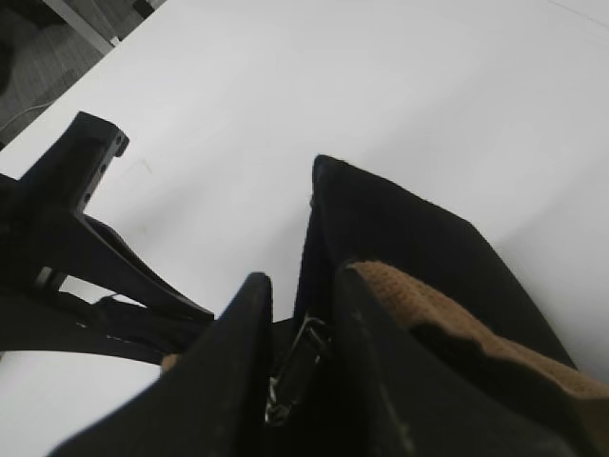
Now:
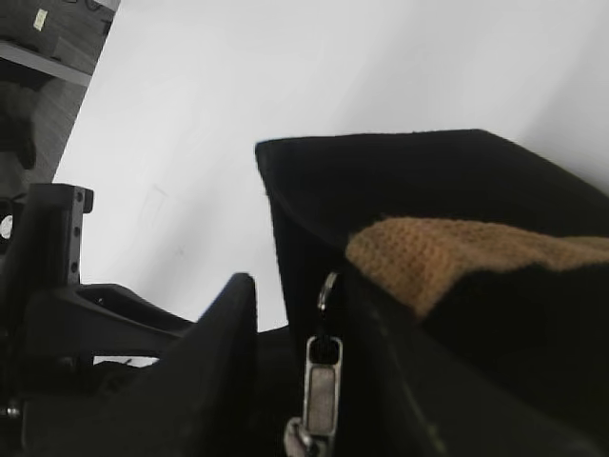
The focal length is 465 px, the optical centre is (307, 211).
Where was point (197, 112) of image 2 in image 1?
[214, 112]
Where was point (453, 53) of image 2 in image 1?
[460, 154]
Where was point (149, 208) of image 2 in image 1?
[129, 178]
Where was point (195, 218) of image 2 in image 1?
[172, 204]
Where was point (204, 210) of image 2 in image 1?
[184, 200]
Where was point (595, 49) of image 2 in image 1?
[573, 196]
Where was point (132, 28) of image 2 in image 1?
[181, 15]
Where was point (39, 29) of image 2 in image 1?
out of view
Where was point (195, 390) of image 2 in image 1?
on the gripper
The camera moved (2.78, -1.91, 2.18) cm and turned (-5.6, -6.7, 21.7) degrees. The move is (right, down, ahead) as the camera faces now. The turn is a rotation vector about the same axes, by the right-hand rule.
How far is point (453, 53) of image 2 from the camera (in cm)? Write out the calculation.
Same point in image 1: (460, 154)
Lens distortion: small
Corrected for the turn = (460, 154) rotated by (5.6, 6.7, -21.7) degrees = (482, 37)
Shift in x = 482 - 453 = 29 px
Pixels from centre = 482 - 307 = 175 px
Depth = (focal length * move right - pixels from centre * move ahead) / shift = (465 * 2.78 - 175 * 2.18) / 29 = (1292.7 - 381.5) / 29 = 911.2 / 29 = 31.4 cm
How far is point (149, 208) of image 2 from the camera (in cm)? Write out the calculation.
Same point in image 1: (129, 178)
Lens distortion: small
Corrected for the turn = (129, 178) rotated by (5.6, 6.7, -21.7) degrees = (179, 191)
Shift in x = 179 - 149 = 30 px
Pixels from centre = 179 - 307 = -128 px
Depth = (focal length * move right - pixels from centre * move ahead) / shift = (465 * 2.78 - (-128) * 2.18) / 30 = (1292.7 - (-279.04)) / 30 = 1571.74 / 30 = 52.4 cm
